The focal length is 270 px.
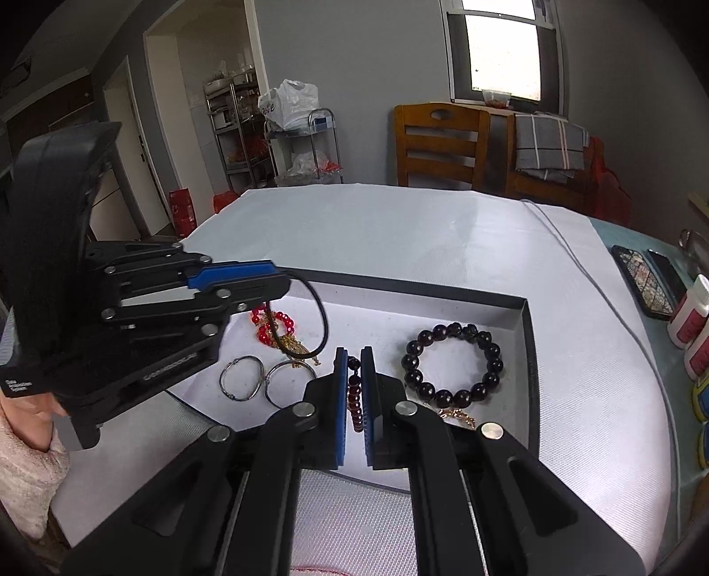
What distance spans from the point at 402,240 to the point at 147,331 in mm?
331

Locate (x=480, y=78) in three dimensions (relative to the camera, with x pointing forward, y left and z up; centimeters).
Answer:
(82.8, -57.3, 94.3)

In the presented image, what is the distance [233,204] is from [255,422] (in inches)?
21.32

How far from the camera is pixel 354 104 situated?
3.382ft

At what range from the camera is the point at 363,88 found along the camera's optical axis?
0.972 meters

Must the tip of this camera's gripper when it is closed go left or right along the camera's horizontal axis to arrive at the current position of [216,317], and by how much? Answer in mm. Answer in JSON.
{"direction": "left", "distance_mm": 64}

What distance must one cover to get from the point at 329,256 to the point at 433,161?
918 mm

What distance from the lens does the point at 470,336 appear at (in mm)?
222

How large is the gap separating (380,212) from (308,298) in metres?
0.223

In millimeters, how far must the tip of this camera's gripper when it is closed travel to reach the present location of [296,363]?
118

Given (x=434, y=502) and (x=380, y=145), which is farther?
(x=380, y=145)

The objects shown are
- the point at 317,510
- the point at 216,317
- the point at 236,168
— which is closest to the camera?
the point at 216,317

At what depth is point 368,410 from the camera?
0.076 m

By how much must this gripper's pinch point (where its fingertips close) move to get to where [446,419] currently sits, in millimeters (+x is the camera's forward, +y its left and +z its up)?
(47, -69, -58)

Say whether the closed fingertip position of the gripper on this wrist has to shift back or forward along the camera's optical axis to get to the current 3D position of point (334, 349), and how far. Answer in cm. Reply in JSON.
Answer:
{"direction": "forward", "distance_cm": 11.2}

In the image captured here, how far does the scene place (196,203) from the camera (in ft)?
6.754

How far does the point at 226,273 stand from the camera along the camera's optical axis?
153 millimetres

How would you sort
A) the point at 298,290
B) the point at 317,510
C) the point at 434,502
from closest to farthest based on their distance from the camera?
the point at 434,502 < the point at 317,510 < the point at 298,290

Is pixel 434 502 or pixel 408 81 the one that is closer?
pixel 434 502

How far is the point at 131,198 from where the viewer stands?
2.238 metres

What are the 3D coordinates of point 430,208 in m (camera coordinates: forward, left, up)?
(0.436, -0.134, 0.140)

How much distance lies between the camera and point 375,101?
0.999 m

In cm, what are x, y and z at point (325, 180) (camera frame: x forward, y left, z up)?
(116.8, 11.6, 50.5)

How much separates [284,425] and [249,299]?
9.1cm

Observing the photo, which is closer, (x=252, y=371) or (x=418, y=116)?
(x=252, y=371)

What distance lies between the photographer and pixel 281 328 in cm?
26.8

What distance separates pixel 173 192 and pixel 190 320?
233.8cm
